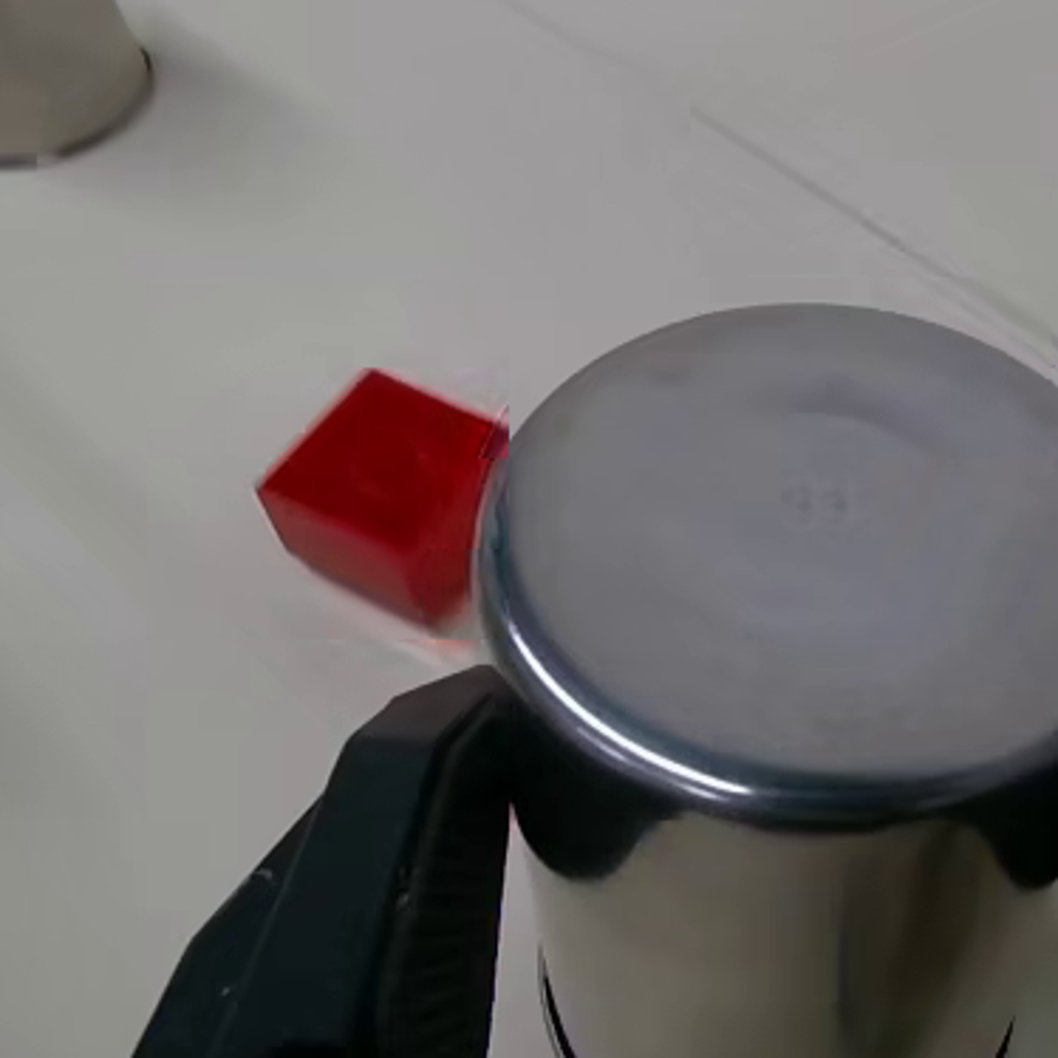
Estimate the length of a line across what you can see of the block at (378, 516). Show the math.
Real size ≈ 3.9 cm
Opposite edges: (351, 592), (424, 390)
Size in pixels = √((424 - 351)² + (592 - 390)²) = 215 px
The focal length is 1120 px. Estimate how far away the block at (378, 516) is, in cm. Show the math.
Distance from the camera = focal length × real size / size in pixels = 1120 × 3.9 / 215 = 20.3 cm
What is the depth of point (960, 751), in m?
0.070
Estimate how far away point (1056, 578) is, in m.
0.080
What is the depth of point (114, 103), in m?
0.270
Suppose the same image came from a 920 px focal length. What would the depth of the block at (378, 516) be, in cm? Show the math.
Distance from the camera = focal length × real size / size in pixels = 920 × 3.9 / 215 = 16.7 cm
